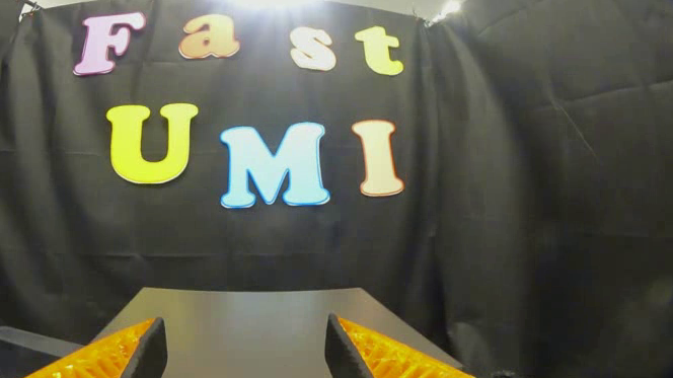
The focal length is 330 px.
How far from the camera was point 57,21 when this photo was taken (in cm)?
82.0

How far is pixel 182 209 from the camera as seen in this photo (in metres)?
0.98

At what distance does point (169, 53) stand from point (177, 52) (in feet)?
0.10

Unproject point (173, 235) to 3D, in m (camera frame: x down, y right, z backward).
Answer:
(0.173, -0.511, -0.955)

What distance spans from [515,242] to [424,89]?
0.71 metres

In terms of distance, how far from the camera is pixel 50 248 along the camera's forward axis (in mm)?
759

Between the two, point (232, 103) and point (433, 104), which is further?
point (433, 104)

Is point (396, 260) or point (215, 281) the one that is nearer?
point (215, 281)

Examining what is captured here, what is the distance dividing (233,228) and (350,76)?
74.6 cm

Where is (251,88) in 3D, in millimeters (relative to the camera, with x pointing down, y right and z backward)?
(-401, -278, -1073)

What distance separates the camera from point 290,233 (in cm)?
104.8

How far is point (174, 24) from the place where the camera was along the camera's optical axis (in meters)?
1.02

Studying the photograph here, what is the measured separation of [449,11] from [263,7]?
741 mm

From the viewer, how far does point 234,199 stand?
1.02 metres

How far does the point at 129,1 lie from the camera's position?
96.2 centimetres

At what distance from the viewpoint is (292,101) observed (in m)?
1.09

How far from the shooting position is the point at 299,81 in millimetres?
1112

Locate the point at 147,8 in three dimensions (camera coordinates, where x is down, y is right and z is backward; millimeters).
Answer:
(-860, -702, -992)

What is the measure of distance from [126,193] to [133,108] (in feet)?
1.12

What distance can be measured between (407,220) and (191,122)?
82.8 cm
